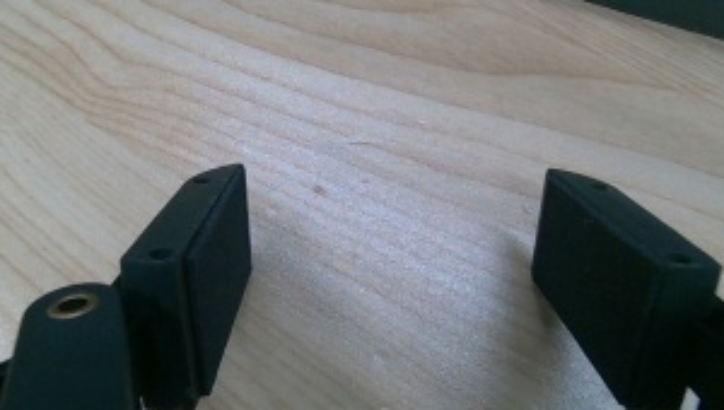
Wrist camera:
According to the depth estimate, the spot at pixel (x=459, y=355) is 10.0 centimeters from the camera.
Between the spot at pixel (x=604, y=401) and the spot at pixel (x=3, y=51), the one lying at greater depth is the spot at pixel (x=3, y=51).
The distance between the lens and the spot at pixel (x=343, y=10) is 14.1 centimeters.
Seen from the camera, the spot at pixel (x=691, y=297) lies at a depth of 6.6 centimeters.
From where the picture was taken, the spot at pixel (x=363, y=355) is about 10.0 centimeters away.
